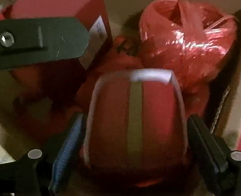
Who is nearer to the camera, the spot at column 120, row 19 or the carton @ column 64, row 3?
the carton @ column 64, row 3
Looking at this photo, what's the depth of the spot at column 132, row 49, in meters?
0.262m
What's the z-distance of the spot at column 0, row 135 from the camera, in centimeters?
12.3cm
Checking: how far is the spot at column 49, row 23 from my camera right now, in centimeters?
7.4cm
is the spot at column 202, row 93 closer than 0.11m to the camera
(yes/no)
no
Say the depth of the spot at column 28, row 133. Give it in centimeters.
22.0cm
